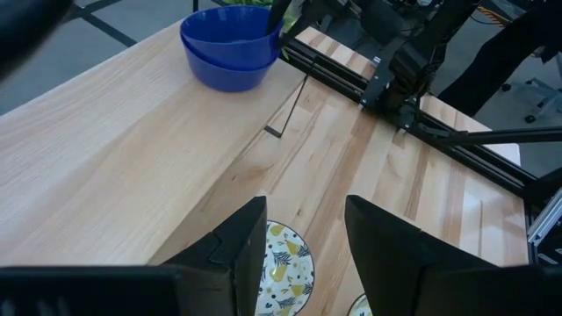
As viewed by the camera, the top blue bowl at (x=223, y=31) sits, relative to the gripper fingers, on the left.
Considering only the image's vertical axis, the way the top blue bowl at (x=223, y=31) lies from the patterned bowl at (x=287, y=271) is up.
